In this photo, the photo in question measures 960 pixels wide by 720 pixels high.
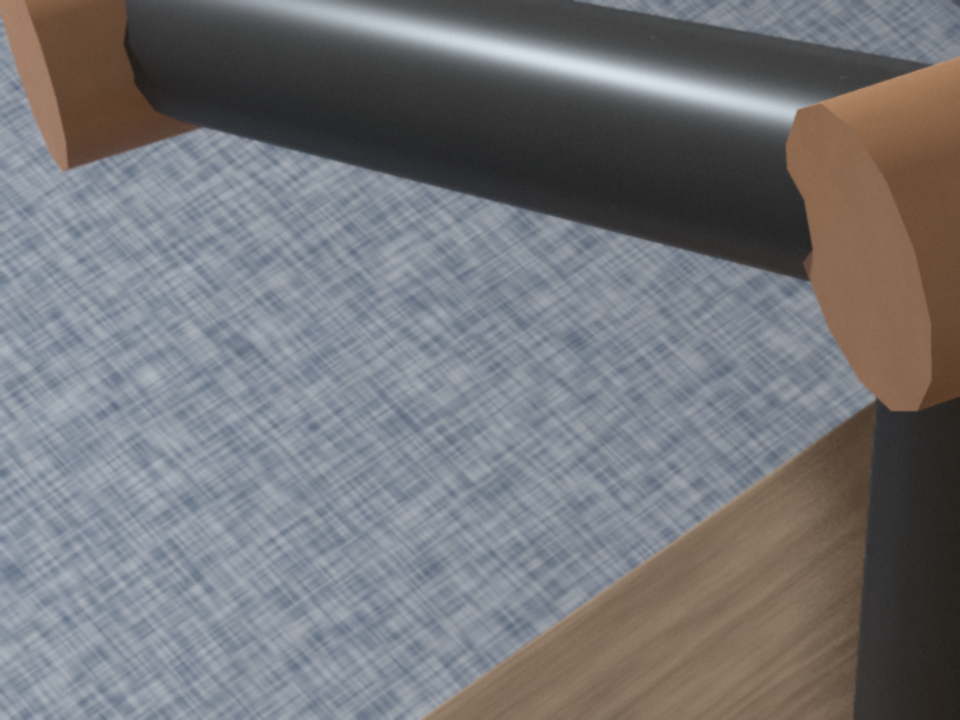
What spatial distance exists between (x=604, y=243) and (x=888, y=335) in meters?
1.587

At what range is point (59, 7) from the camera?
1056 mm

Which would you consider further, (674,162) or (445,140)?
(445,140)

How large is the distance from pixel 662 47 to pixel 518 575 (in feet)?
4.424

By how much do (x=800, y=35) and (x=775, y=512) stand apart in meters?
1.276

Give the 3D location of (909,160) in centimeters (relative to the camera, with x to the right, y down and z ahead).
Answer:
(10.0, -4.6, 77.4)

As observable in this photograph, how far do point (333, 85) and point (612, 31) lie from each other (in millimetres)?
107

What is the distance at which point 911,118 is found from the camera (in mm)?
782

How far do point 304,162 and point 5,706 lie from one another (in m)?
0.497

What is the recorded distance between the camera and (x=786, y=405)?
7.535ft

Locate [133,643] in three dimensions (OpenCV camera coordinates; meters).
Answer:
(-0.227, 0.186, 2.186)

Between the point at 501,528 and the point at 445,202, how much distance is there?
290mm

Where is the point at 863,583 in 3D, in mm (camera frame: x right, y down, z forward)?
(107, 63, 934)

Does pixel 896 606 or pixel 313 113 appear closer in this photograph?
pixel 896 606

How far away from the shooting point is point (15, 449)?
228.4 cm

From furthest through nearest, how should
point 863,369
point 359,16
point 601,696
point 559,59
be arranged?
1. point 601,696
2. point 359,16
3. point 559,59
4. point 863,369

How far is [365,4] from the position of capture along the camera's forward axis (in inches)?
38.42

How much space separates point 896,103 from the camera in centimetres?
78.8

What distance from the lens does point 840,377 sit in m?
2.311

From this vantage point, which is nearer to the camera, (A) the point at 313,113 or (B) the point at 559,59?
(B) the point at 559,59

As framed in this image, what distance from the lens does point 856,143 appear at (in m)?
0.781

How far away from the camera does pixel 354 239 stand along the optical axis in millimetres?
2394

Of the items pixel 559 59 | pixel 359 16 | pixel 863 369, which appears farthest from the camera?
pixel 359 16
